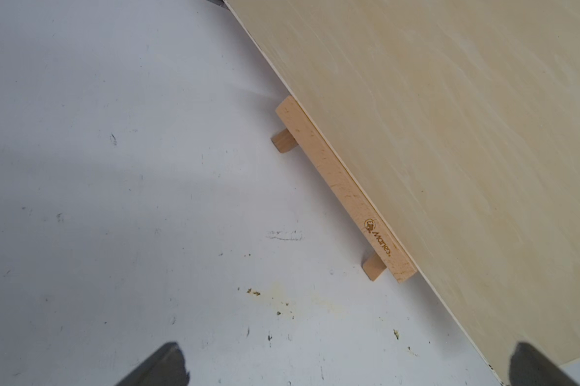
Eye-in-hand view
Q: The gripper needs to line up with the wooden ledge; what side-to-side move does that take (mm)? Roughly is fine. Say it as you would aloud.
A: right: twenty-one millimetres
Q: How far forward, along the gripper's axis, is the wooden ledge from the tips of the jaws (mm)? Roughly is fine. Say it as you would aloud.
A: two hundred eighteen millimetres
